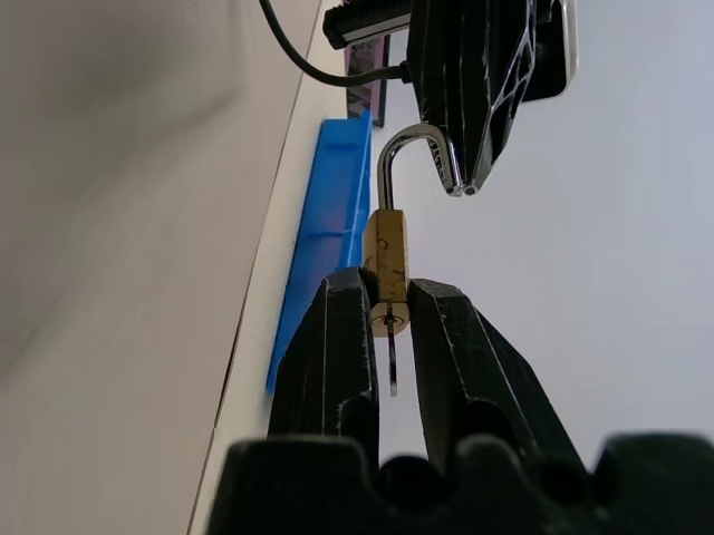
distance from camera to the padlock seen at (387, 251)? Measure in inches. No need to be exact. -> 4 in
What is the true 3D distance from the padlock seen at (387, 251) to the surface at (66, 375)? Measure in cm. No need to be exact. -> 11 cm
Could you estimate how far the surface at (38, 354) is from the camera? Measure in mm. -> 127 mm
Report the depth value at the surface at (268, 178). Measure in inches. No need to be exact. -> 13 in
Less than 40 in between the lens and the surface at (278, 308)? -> Yep
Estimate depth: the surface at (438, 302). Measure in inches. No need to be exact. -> 3 in
